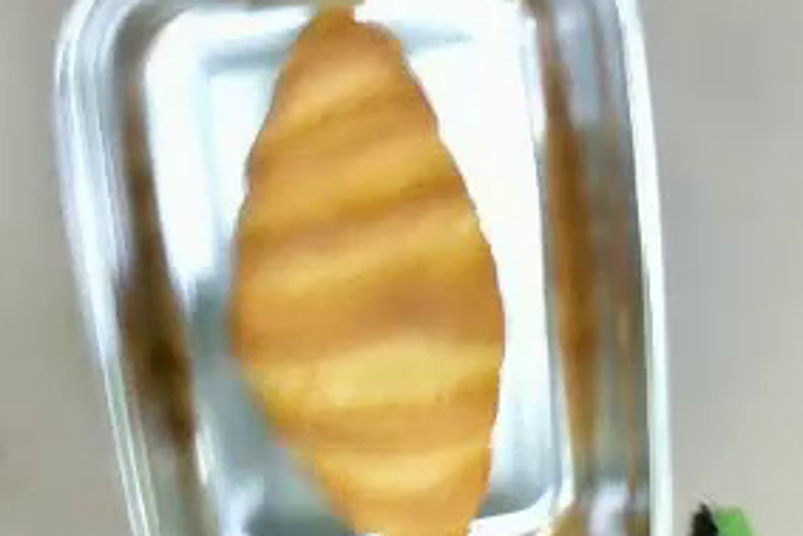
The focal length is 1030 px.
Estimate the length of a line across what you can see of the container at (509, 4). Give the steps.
Real size ≈ 12.9 cm
Edges: (96, 340), (659, 270)
Apparent size = √((659 - 96)² + (340 - 270)²) = 567 px
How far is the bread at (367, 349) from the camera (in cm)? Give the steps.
Real size ≈ 12.7 cm
Edges: (367, 26), (367, 531)
Apparent size = 531 - 26 = 505 px
Distance from the camera = focal length · real size / apparent size = 1030 · 12.7 / 505 = 25.9 cm
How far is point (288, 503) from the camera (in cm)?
28.8
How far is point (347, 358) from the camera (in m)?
0.237
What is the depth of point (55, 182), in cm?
27.3
